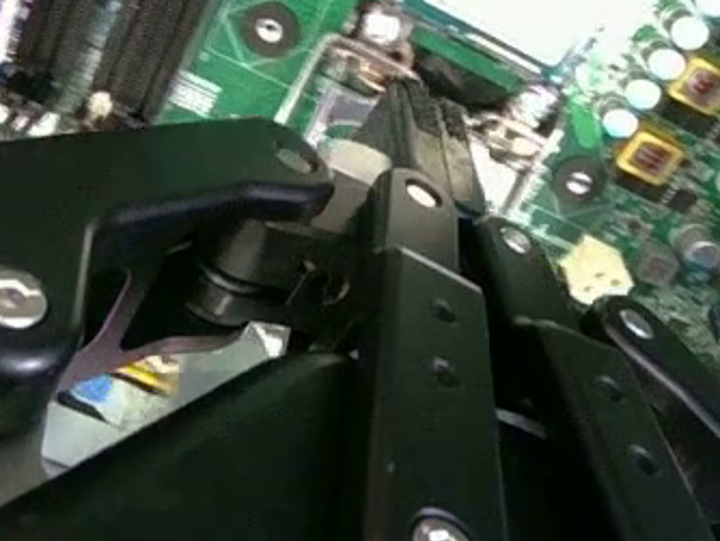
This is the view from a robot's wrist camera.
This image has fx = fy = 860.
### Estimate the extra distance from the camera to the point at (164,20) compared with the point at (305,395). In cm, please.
8.4

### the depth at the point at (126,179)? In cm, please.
9.3

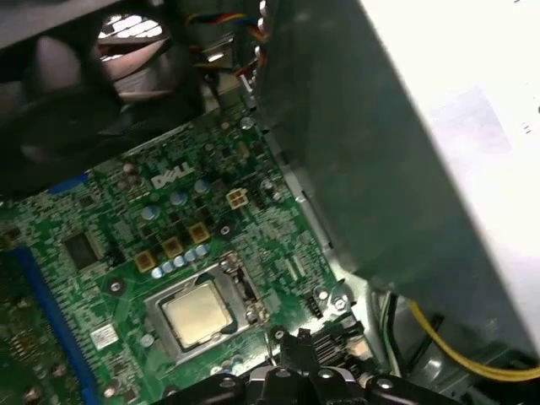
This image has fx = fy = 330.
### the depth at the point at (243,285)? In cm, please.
21.1

